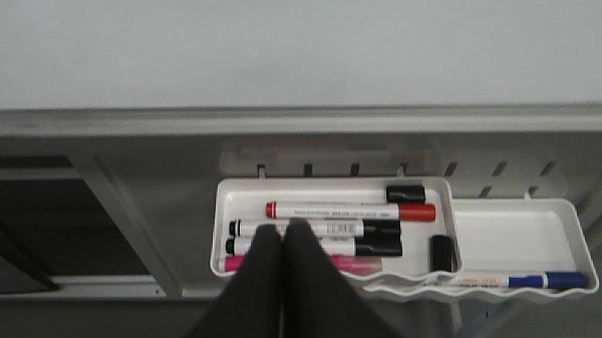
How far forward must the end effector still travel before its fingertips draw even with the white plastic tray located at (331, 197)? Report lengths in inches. 10.8
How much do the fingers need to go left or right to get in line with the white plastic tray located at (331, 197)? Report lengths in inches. 1.7 right
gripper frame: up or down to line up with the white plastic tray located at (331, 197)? down
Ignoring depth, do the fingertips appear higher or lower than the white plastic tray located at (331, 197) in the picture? lower
